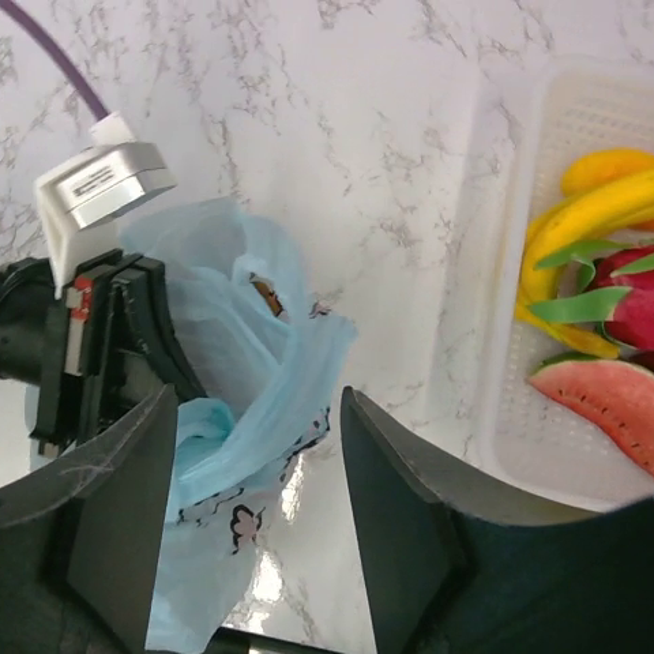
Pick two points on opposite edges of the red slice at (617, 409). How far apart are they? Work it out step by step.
Physical size ≈ 6.3 cm
Endpoints: (602, 430), (646, 371)
Apparent size = √((646 − 602)² + (430 − 371)²) = 74 px
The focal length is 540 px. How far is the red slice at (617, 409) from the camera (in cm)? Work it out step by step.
Depth = focal length × physical size ÷ apparent size = 540 × 6.3 ÷ 74 = 46.0 cm
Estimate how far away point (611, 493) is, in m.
0.468
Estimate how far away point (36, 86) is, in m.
0.511
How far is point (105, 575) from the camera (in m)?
0.083
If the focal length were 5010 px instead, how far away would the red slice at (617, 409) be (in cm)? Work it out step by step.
Depth = focal length × physical size ÷ apparent size = 5010 × 6.3 ÷ 74 = 426.5 cm
